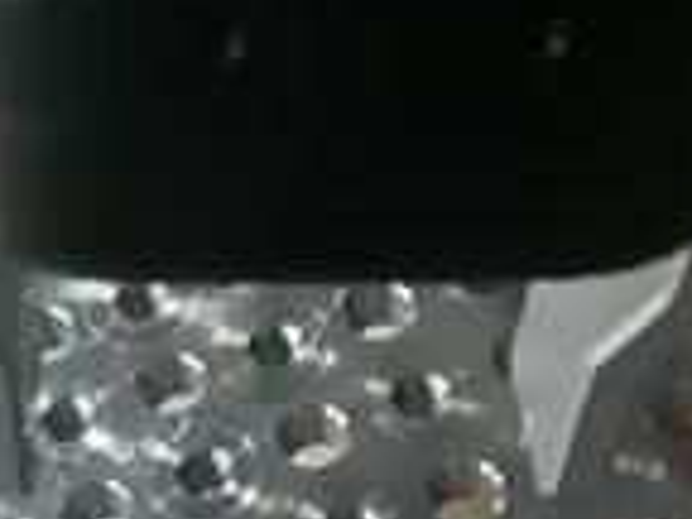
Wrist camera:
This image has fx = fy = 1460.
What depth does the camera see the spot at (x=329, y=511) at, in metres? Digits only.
0.173

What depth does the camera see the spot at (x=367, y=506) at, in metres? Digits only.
0.173

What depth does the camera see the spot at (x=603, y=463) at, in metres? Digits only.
0.167

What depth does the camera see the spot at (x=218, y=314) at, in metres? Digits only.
0.191

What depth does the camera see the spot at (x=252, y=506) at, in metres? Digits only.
0.174

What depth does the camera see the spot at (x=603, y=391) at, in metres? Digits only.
0.152

